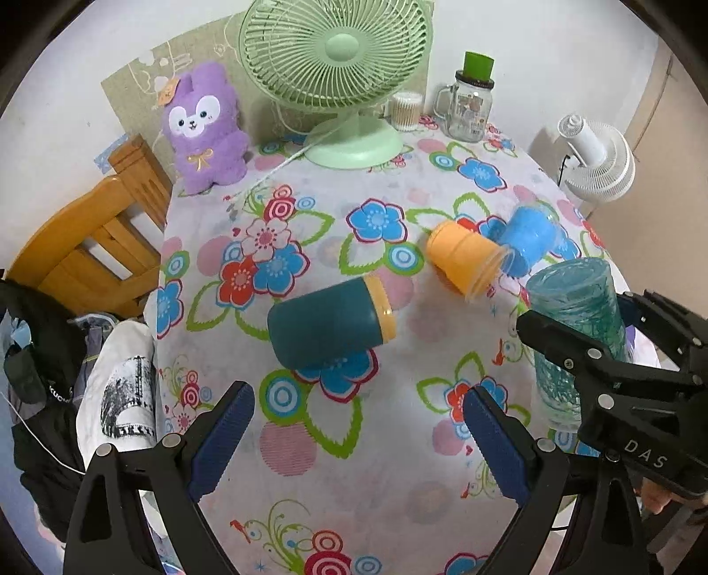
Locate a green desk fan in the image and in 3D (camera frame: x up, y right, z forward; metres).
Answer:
(341, 75), at (0.258, -0.017, 0.220)

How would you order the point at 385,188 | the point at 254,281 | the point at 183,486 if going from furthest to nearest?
the point at 385,188
the point at 254,281
the point at 183,486

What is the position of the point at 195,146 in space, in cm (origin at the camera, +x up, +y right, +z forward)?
(25.0, -24.9, 31.1)

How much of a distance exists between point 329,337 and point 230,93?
0.403 m

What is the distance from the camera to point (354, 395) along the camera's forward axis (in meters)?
0.255

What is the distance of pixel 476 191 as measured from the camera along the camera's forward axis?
0.368 meters

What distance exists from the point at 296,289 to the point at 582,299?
27.4cm

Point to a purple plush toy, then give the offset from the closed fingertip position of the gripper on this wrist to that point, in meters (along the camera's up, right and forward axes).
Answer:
(204, 128), offset (0.307, -0.231, 0.167)

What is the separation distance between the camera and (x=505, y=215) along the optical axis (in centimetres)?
34.7

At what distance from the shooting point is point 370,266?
314 mm

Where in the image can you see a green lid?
(479, 66)

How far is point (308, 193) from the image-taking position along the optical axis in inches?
14.64

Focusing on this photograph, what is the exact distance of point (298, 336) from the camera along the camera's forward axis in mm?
229

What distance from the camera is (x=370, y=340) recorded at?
23.8cm

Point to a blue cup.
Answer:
(529, 241)

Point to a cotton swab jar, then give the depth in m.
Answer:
(405, 111), 0.404 m

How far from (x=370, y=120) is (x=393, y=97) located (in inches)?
2.61

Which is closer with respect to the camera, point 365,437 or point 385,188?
point 365,437

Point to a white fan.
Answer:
[598,159]

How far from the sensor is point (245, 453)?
23.2 centimetres

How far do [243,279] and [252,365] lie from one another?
0.110m

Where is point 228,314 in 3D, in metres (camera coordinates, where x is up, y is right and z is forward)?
(-0.008, -0.151, 0.296)

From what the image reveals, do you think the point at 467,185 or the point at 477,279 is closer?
the point at 477,279
